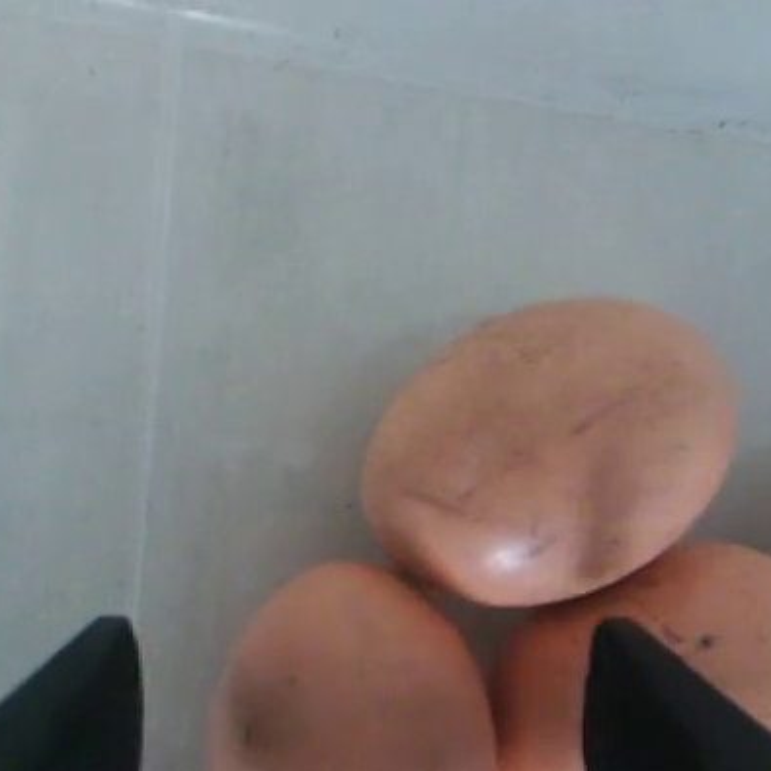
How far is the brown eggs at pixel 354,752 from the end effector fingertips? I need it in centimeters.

0.9 centimeters.

